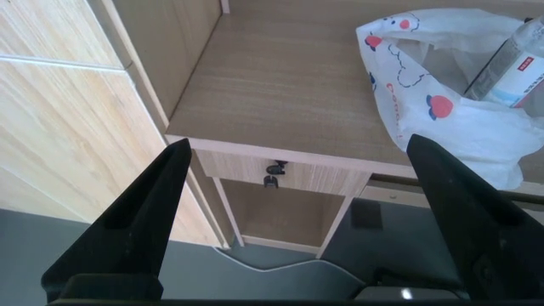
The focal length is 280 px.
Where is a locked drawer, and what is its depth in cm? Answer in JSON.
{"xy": [321, 178], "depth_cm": 47.9}
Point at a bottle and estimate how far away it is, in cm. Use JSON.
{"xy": [511, 76], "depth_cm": 31.2}
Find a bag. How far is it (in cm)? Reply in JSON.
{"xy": [427, 48], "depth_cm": 49.8}
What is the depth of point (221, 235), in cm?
87.6
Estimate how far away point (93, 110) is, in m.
0.395
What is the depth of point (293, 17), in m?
0.575
